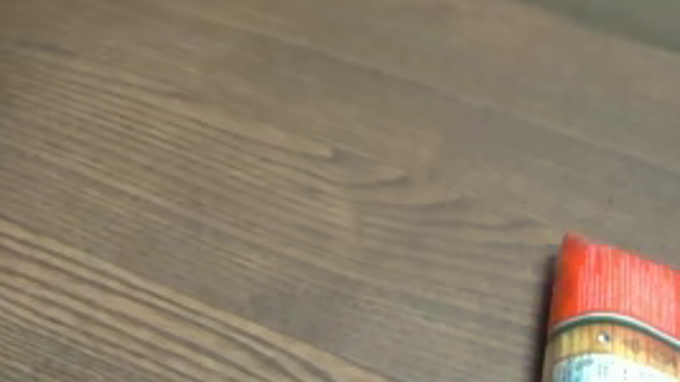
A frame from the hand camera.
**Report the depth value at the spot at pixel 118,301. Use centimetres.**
31.0 centimetres.

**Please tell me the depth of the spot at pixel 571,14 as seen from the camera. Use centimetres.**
61.5 centimetres.

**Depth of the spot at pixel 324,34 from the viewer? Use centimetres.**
50.1 centimetres.

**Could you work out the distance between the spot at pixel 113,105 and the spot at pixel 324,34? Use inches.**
6.1 inches.

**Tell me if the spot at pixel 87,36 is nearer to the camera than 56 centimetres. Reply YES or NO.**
YES.

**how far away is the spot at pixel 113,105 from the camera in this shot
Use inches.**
15.6 inches.

